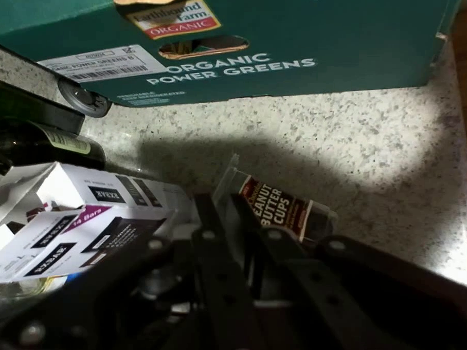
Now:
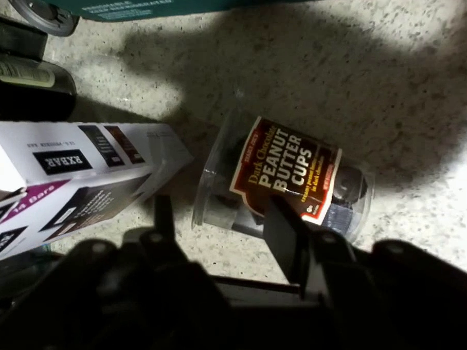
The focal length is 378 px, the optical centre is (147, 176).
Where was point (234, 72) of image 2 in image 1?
[232, 146]
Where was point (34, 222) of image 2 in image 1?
[81, 241]
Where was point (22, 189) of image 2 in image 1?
[83, 206]
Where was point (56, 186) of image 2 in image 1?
[102, 210]
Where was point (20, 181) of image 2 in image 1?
[81, 201]
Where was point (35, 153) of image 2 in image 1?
[89, 186]
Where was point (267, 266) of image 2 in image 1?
hidden
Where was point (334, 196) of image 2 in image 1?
[306, 234]
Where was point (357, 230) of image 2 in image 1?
hidden
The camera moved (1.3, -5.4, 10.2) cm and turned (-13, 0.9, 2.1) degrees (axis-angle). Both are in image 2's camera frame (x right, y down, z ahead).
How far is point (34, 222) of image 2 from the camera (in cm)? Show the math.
Same point in image 1: (81, 241)
Lens distortion: small
Without the rotation = (81, 241) rotated by (13, -0.9, -2.1) degrees = (77, 157)
Parallax in y = 157 - 222 = -65 px
Pixels from centre = 157 - 176 = -19 px
Depth = (focal length * move down - pixels from centre * move ahead) / parallax = (378 * (-5.4) - (-19) * 10.2) / (-65) = (-2041.2 - (-193.8)) / (-65) = -1847.4 / (-65) = 28.4 cm
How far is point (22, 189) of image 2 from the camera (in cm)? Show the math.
Same point in image 1: (83, 206)
Lens distortion: small
Without the rotation = (83, 206) rotated by (13, -0.9, -2.1) degrees = (76, 122)
Parallax in y = 122 - 189 = -67 px
Pixels from centre = 122 - 176 = -54 px
Depth = (focal length * move down - pixels from centre * move ahead) / parallax = (378 * (-5.4) - (-54) * 10.2) / (-67) = (-2041.2 - (-550.8)) / (-67) = -1490.4 / (-67) = 22.2 cm
